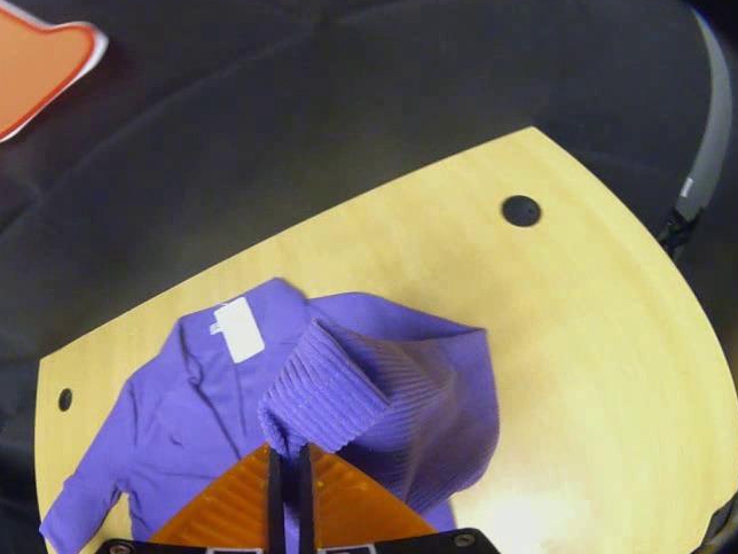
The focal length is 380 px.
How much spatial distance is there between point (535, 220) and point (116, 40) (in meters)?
0.49

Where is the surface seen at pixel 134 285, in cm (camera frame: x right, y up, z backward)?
(-35.5, -1.0, -47.7)

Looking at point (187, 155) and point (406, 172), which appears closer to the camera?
point (187, 155)

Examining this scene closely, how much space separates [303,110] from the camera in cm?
32.4

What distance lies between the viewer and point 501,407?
332mm

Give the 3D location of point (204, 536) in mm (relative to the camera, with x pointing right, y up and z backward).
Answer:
(-37, -76, -64)

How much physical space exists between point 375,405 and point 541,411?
0.878 feet

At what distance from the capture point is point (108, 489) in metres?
0.35

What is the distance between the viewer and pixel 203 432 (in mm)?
378

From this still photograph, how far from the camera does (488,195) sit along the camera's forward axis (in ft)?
1.57

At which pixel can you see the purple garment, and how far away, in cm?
(182, 426), 38.8 cm

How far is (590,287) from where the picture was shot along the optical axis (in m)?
0.37

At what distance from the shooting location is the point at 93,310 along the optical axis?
48.2cm

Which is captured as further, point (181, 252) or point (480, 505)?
point (181, 252)

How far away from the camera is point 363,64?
0.30 meters

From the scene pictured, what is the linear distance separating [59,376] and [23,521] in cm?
65.4

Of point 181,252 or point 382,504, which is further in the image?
point 181,252

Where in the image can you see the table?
[606, 359]

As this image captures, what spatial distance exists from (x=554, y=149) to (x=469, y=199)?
0.622 feet
